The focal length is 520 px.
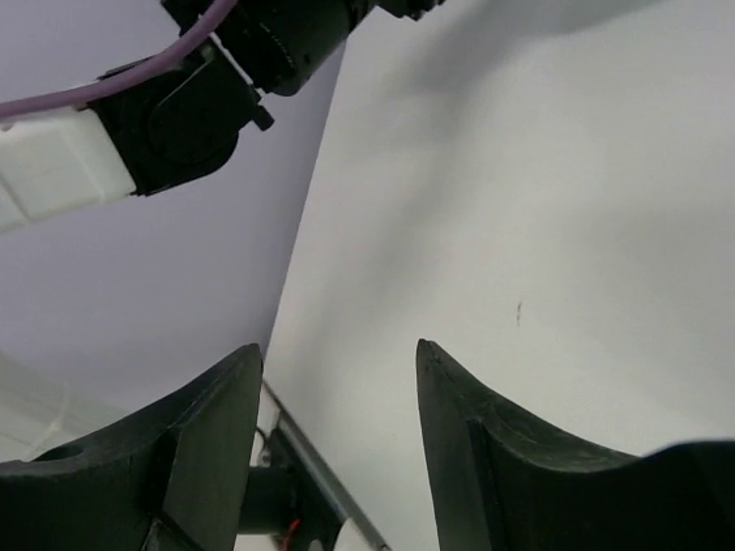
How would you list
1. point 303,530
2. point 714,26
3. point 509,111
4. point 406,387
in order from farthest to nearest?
point 303,530
point 406,387
point 509,111
point 714,26

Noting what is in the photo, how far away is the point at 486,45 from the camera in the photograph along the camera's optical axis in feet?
1.28

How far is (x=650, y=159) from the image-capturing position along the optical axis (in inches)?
9.73

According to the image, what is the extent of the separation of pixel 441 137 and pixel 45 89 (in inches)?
19.54

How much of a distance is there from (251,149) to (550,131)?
49.9 cm

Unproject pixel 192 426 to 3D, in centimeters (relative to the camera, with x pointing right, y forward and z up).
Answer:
(-3.0, 8.6, -2.6)

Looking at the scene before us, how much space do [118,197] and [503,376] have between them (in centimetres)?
23.9

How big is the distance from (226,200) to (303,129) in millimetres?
151

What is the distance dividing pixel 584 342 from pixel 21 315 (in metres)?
0.66

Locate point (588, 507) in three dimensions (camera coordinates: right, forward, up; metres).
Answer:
(0.019, 0.044, -0.020)

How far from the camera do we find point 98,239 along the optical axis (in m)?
0.66

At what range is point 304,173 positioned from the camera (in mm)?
757

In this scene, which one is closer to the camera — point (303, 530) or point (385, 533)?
point (385, 533)

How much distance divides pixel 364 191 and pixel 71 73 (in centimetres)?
40.1

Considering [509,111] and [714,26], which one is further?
[509,111]

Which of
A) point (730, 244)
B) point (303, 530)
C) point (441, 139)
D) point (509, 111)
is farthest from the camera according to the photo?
point (303, 530)

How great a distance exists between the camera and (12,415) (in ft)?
1.11

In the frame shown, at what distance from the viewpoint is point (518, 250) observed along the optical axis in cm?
31.1

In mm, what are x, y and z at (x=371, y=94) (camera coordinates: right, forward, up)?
(4, 563, 196)

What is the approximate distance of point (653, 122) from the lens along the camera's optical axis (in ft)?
0.82

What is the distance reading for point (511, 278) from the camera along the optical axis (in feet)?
1.02

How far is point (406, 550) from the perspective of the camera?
1.101 feet

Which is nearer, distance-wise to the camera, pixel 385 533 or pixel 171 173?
pixel 171 173
